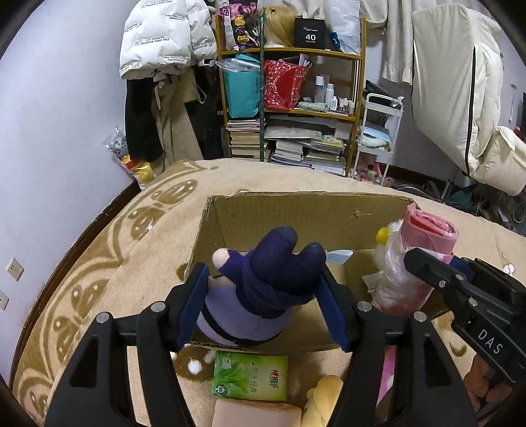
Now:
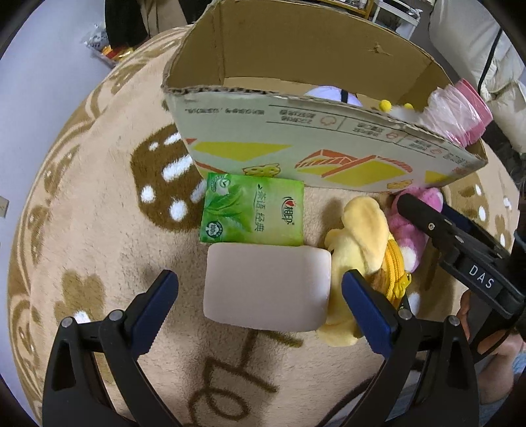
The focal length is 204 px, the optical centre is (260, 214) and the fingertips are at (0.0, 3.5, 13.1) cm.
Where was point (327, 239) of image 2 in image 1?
[303, 394]
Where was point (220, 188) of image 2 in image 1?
[225, 363]
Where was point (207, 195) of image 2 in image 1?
[216, 367]
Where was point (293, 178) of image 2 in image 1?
[279, 354]
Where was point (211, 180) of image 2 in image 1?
[218, 357]
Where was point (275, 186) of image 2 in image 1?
[265, 362]
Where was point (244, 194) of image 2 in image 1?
[242, 369]
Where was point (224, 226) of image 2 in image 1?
[228, 388]
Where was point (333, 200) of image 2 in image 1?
[312, 363]
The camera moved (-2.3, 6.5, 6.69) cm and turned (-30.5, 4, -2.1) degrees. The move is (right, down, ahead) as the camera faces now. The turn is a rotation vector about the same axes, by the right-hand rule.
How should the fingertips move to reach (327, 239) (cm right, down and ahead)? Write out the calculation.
Match in image 1: (303, 394)
Lens distortion: too large to triangulate
Estimated depth ≈ 14.9 cm
Right of the camera ≈ 5.1 cm
Down from the camera ≈ 1.9 cm
Offset = (right, down, depth) − fingertips = (5.1, 1.9, 14.9) − (0.0, 3.5, 13.1) = (5.1, -1.6, 1.8) cm
Would closing now pinch that exact spot? no
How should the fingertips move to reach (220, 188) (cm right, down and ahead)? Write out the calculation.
Match in image 1: (225, 363)
Lens distortion: too large to triangulate
Estimated depth ≈ 14.2 cm
Right of the camera = (x − centre x) × depth / focal length = (220 − 260) × 14.2 / 204 = -2.8 cm
Down from the camera = (y − centre y) × depth / focal length = (188 − 214) × 14.2 / 204 = -1.8 cm
Offset = (right, down, depth) − fingertips = (-2.8, -1.8, 14.2) − (0.0, 3.5, 13.1) = (-2.8, -5.3, 1.1) cm
Would closing now pinch that exact spot? no
